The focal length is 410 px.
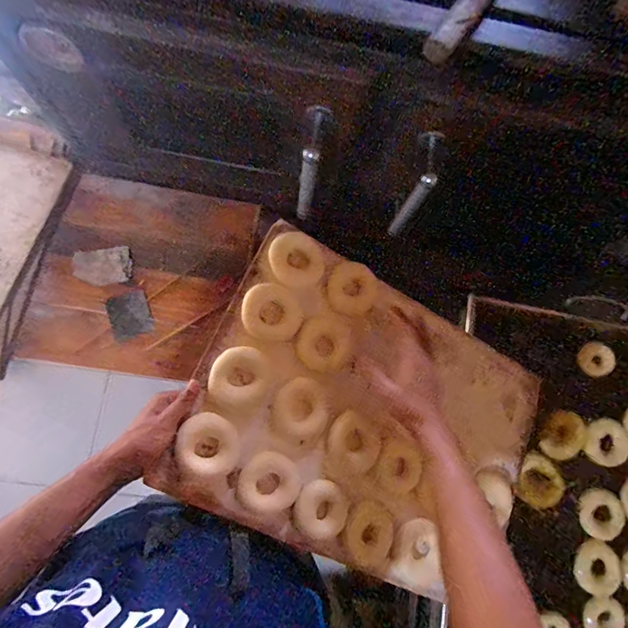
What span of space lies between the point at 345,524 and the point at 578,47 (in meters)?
0.765

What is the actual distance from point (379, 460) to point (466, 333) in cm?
28.1

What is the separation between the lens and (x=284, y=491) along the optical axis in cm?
56.9

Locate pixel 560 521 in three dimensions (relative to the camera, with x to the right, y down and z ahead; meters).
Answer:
(0.469, 0.394, 0.774)

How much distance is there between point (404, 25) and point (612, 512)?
936mm

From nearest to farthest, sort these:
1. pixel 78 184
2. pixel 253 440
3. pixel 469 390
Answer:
pixel 253 440 → pixel 469 390 → pixel 78 184

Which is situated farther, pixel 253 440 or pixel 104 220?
pixel 104 220

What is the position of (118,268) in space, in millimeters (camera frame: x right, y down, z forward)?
(-453, -107, 945)

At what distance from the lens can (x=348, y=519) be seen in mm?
595

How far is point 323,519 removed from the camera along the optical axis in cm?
58.2

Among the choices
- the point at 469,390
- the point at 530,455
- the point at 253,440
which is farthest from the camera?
the point at 530,455

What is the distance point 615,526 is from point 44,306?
1.252m

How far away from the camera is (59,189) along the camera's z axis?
0.918 metres

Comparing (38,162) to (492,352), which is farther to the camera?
(38,162)

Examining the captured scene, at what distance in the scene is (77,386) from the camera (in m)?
1.827

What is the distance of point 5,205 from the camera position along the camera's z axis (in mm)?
893

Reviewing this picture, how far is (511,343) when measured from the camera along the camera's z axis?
2.487 feet

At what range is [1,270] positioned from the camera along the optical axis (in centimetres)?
85.4

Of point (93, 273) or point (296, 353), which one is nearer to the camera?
point (296, 353)

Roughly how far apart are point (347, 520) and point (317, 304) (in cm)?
31.9

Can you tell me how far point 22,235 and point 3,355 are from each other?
261 millimetres

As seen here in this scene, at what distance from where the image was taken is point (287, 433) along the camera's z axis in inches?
22.99

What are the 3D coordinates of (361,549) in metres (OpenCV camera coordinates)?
(0.070, 0.346, 0.597)
